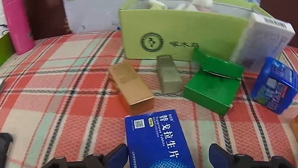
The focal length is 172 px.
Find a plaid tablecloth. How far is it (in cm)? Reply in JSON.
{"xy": [62, 96], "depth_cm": 21.6}
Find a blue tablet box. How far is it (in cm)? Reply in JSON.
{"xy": [161, 156], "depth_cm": 13.5}
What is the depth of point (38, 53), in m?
0.303
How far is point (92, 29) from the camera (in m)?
0.381
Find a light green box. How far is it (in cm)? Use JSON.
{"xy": [182, 36], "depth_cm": 24.3}
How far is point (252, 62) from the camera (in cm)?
23.7
